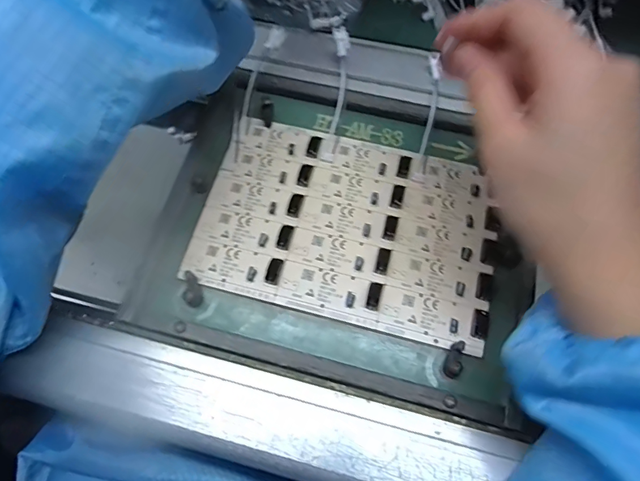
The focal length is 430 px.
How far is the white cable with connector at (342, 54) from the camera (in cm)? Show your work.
Opposite edges: (342, 26), (330, 161)
Actual span ≈ 9.8 cm
Apparent span = √((342 - 330)² + (161 - 26)²) = 136 px
Distance = focal length × actual span / apparent span = 430 × 9.8 / 136 = 31.0 cm
